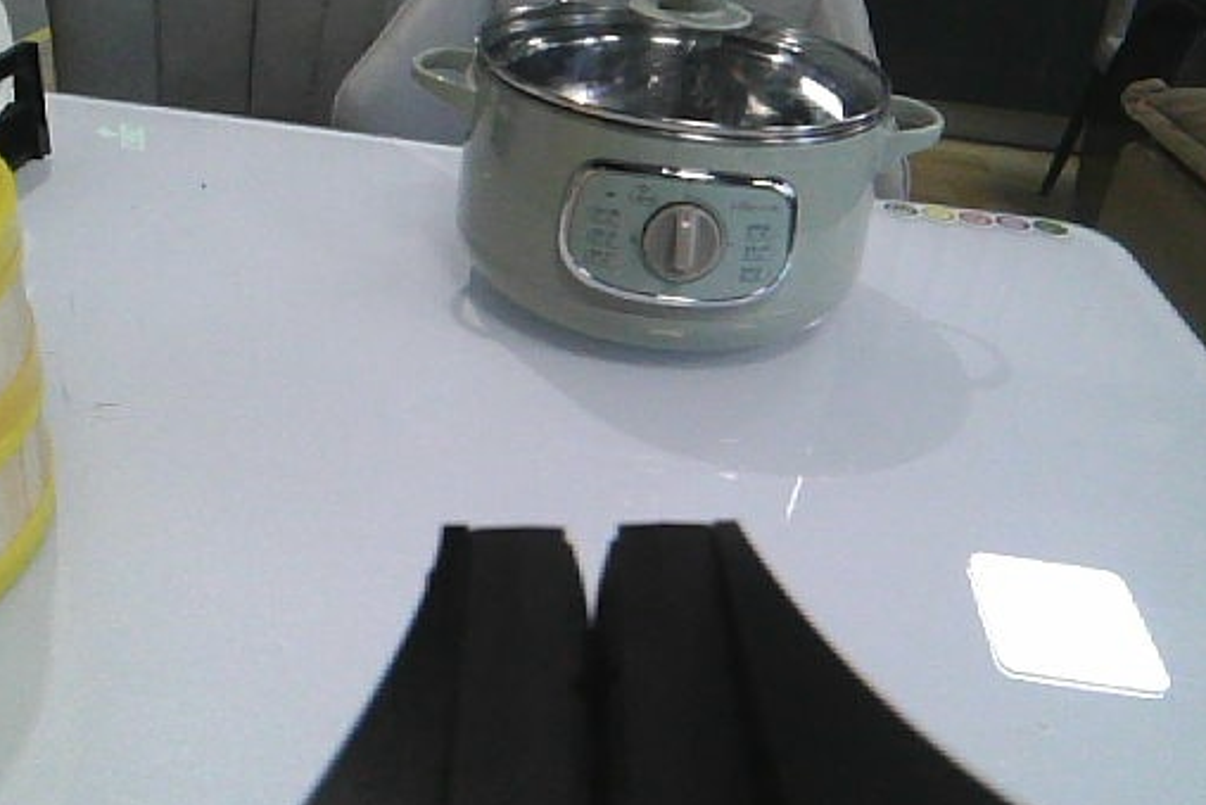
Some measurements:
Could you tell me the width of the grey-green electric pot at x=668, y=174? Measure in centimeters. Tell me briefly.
Just about 26.5 centimetres.

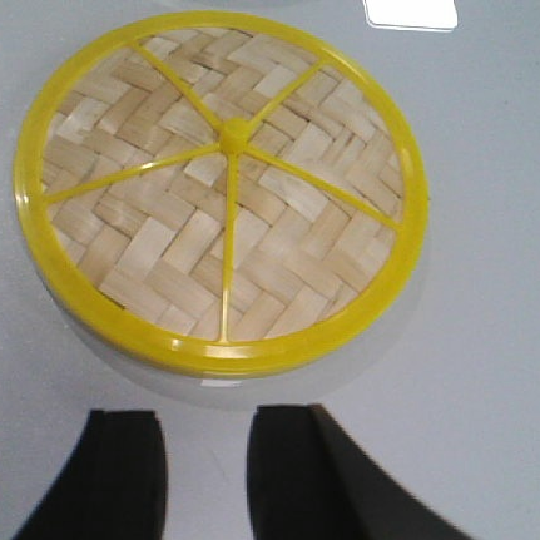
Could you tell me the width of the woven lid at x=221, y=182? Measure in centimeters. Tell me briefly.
Just about 21.1 centimetres.

